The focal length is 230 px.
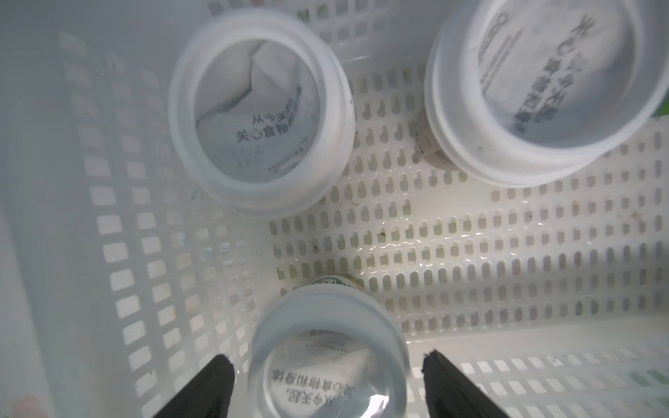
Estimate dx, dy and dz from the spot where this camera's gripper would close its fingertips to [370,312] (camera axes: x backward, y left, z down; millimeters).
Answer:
(-8, -19, -13)

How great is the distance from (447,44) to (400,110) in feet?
0.232

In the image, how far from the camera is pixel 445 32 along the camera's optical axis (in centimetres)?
8.8

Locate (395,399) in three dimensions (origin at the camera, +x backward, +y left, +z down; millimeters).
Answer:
(-96, -28, 68)

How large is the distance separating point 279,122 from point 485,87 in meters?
0.077

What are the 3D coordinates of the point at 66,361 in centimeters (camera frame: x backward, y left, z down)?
(-7.8, 8.7, 4.3)

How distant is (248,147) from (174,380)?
0.104 metres

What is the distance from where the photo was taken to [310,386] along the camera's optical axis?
0.102 meters

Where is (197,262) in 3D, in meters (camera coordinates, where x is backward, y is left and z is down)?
(-0.127, 0.070, 0.020)

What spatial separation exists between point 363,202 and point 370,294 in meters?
0.062

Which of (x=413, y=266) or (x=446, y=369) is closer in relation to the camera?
(x=446, y=369)

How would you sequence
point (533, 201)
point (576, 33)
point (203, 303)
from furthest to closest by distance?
point (533, 201)
point (203, 303)
point (576, 33)

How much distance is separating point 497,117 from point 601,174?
130 millimetres

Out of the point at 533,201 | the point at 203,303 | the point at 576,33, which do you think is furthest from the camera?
the point at 533,201

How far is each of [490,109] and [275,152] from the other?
81mm

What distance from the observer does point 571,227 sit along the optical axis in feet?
0.502

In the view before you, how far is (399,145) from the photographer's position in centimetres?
15.6

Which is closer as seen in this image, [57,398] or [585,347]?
[57,398]

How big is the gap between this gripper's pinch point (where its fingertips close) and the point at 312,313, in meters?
0.017

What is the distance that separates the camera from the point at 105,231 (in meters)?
0.089

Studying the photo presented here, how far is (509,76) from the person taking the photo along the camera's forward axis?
0.083 meters

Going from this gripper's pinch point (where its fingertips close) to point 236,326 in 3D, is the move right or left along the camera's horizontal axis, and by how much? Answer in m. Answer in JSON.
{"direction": "left", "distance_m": 0.059}

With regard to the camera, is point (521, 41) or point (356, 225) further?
point (356, 225)

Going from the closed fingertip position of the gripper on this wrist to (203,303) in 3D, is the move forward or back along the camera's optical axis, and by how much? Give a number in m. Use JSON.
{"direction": "forward", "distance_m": 0.033}

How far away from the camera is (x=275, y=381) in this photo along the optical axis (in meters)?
0.103

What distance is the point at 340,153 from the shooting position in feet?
0.287

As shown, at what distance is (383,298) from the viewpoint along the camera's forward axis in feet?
0.548
